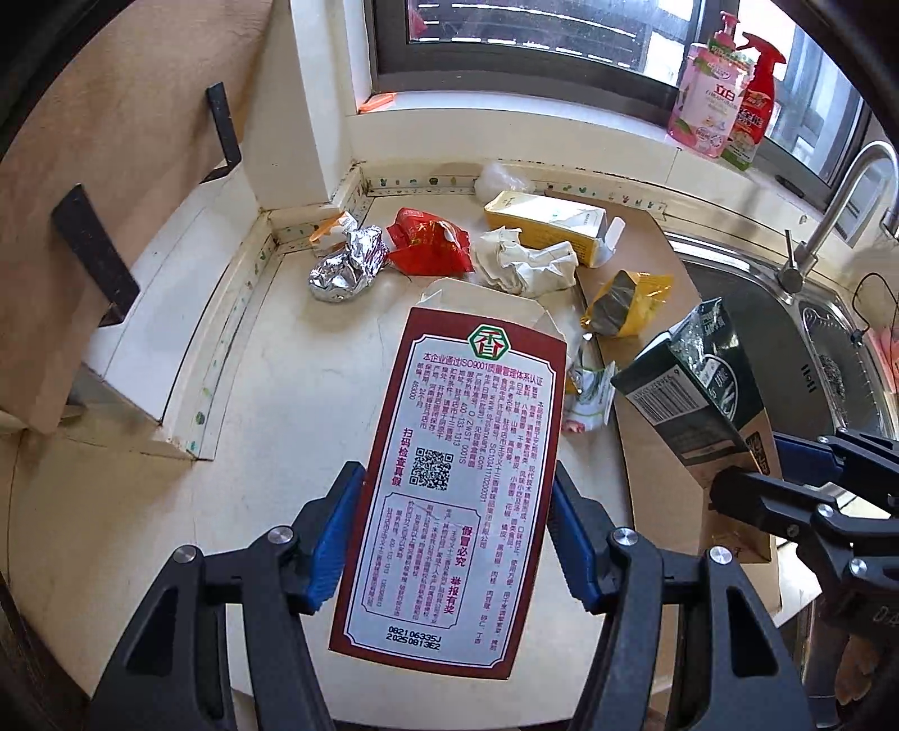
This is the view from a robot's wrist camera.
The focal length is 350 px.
Q: How far should the jaws open to grab the red box? Use centimetres. Digits only.
A: 5.5
Q: Distance between the countertop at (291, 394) and the red box at (467, 478) please
Use centimetres. Digits only.
A: 20.8
